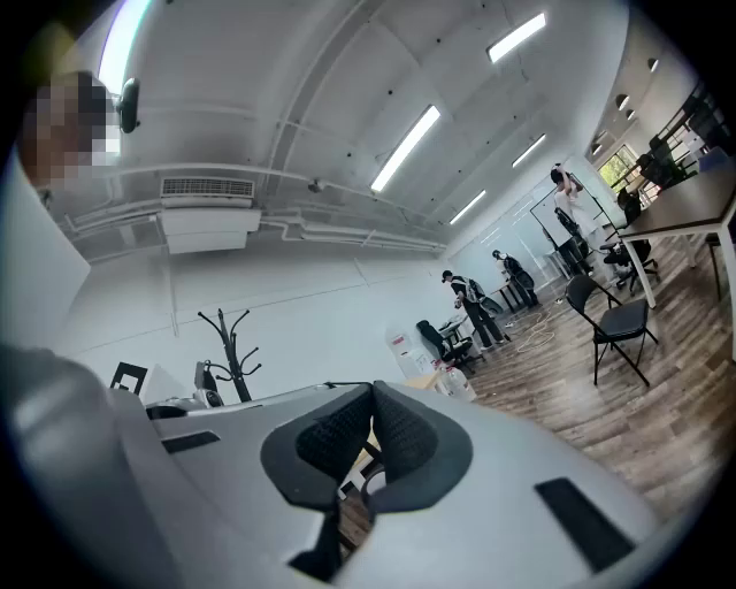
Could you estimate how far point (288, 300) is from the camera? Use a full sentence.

The camera sees point (288, 300) at a depth of 6.7ft.

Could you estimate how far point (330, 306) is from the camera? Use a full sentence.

The camera sees point (330, 306) at a depth of 7.8ft.

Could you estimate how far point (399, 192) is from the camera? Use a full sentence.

The camera sees point (399, 192) at a depth of 11.6ft.

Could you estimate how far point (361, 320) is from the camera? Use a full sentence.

The camera sees point (361, 320) at a depth of 8.4ft.

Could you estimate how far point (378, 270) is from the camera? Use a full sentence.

The camera sees point (378, 270) at a depth of 11.4ft.

